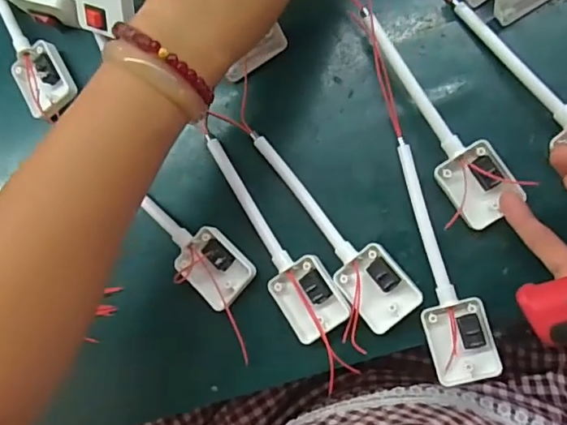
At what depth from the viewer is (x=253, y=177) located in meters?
0.36

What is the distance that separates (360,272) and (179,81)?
16.1 cm

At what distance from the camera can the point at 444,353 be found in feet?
1.05

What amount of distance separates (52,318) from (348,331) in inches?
6.69

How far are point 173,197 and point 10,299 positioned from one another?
0.15 meters

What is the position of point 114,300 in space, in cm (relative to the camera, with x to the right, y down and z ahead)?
(-11.9, 6.2, 36.9)

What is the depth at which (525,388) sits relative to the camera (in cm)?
42.3

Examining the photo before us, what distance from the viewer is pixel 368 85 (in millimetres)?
355

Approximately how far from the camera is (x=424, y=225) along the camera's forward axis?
0.33 m

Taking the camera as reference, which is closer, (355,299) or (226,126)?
(355,299)

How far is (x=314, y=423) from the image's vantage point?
1.268ft

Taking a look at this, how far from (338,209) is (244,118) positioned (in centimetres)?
9.0

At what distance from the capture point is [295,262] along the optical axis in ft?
1.11

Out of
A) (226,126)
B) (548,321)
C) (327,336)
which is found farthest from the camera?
(226,126)

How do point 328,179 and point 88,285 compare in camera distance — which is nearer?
point 88,285

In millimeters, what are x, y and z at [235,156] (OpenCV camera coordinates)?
(-33, -38, 361)

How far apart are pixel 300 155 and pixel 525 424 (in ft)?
0.83

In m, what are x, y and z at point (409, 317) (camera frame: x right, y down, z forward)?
(0.078, 0.065, 0.326)

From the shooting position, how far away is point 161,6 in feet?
0.86

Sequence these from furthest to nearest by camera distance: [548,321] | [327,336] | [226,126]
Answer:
1. [226,126]
2. [327,336]
3. [548,321]

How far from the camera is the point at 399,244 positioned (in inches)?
13.38

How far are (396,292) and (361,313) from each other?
2.5 centimetres

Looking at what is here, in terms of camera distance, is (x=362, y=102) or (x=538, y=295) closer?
(x=538, y=295)
